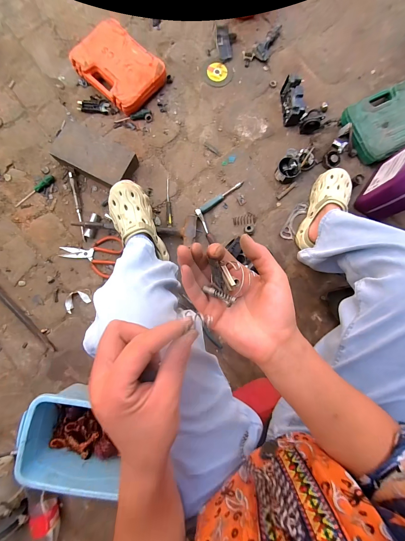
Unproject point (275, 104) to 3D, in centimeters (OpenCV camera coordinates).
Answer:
(23.1, -52.8, 80.4)

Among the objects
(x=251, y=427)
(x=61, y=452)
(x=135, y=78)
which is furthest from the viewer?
(x=135, y=78)

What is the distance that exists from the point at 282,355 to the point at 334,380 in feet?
0.24

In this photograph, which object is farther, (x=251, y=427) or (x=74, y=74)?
(x=74, y=74)

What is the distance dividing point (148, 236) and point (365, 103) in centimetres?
75.0

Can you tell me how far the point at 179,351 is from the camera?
20.5 cm

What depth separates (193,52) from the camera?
0.81 meters

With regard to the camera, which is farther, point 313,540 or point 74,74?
point 74,74

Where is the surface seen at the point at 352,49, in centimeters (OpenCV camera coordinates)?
(48.1, -70.9, 81.3)

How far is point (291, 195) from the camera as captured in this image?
789 millimetres

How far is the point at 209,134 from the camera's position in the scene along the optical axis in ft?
2.61

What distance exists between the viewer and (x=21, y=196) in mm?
770

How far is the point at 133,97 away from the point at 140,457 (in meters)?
0.87

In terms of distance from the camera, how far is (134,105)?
76.0cm

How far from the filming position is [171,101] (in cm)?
79.9

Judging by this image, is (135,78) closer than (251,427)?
No

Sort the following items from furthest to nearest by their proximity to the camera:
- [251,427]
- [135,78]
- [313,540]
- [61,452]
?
[135,78] > [61,452] > [251,427] > [313,540]

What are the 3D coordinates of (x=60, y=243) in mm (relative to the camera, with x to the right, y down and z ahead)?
(-433, -82, 770)

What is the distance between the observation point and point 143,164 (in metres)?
0.79

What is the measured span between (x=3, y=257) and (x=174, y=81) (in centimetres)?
75.4

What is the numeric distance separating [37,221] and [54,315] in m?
0.29

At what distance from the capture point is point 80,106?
0.78m

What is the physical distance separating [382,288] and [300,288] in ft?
1.35
